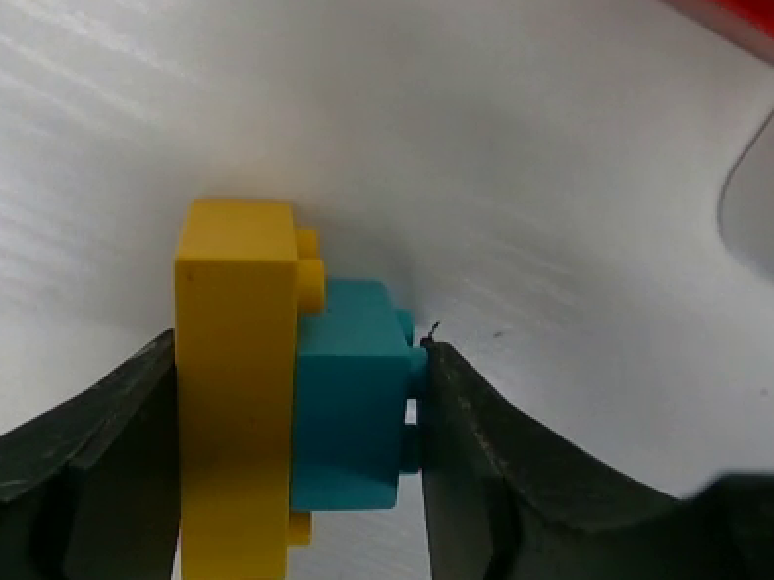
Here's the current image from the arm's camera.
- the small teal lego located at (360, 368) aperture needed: 2cm
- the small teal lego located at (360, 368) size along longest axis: 4cm
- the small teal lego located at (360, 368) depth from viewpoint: 13cm
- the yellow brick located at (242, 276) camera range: 12cm
